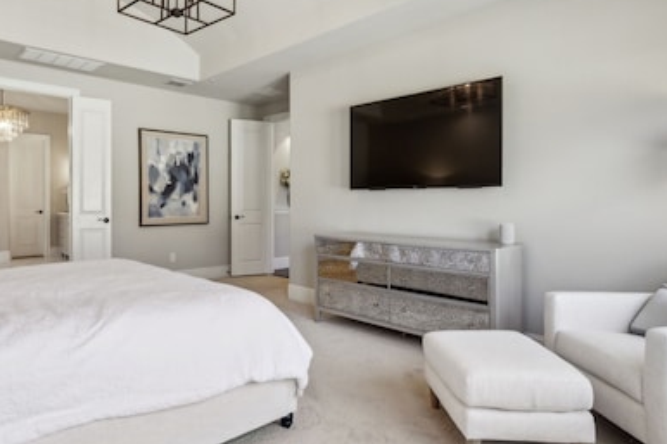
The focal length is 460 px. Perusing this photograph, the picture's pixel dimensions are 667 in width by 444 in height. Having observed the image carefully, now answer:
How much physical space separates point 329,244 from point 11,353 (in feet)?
9.70

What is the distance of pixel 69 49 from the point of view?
4060 millimetres

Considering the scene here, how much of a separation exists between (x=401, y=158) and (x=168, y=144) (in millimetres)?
3059

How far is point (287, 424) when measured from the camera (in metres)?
2.21

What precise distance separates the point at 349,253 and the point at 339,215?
706mm

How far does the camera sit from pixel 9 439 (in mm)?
1304

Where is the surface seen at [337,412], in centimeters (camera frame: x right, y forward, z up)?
(0, 243, -97)

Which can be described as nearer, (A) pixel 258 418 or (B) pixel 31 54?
(A) pixel 258 418

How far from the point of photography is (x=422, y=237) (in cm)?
394

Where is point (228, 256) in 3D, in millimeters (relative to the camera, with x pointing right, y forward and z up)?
(-1487, 6300, -474)

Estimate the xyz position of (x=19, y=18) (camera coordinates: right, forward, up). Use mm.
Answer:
(-2811, 3724, 1828)

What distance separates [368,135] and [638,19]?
6.58ft

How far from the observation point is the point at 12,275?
2.37 meters

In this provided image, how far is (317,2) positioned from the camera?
151 inches

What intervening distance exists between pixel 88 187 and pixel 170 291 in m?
3.24

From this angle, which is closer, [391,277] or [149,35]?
[391,277]

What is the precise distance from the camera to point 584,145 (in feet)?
10.7

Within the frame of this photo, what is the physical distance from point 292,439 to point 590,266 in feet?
7.51

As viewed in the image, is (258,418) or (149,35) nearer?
(258,418)

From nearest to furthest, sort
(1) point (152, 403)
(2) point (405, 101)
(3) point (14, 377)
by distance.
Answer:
(3) point (14, 377), (1) point (152, 403), (2) point (405, 101)

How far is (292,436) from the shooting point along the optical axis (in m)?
2.15

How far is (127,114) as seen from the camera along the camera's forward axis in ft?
16.8

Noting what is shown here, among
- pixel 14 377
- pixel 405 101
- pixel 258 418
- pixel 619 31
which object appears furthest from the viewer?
pixel 405 101
